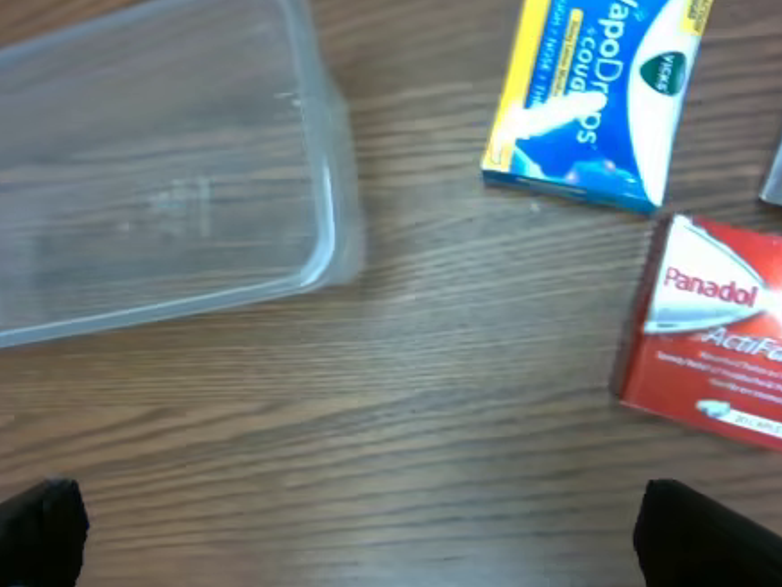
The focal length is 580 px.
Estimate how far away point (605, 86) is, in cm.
25.9
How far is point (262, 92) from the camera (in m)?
0.337
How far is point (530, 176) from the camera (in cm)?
26.8
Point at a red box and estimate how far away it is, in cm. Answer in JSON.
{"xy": [745, 289], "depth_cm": 24.3}
